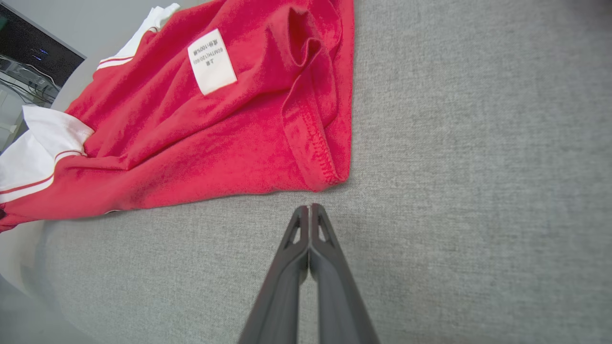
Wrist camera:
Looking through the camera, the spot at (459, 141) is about 0.11 m away.
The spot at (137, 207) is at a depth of 0.19 m.
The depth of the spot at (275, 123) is 0.14 m.
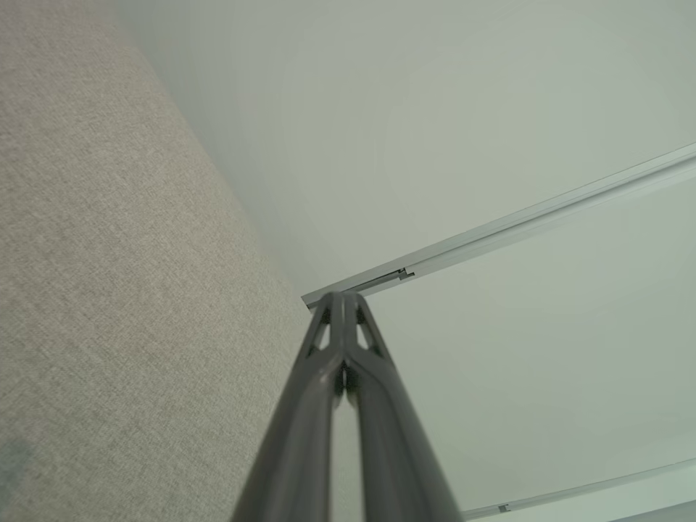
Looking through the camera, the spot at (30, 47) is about 0.21 m away.
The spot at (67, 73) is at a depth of 0.23 m.
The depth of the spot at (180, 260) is 0.26 m.
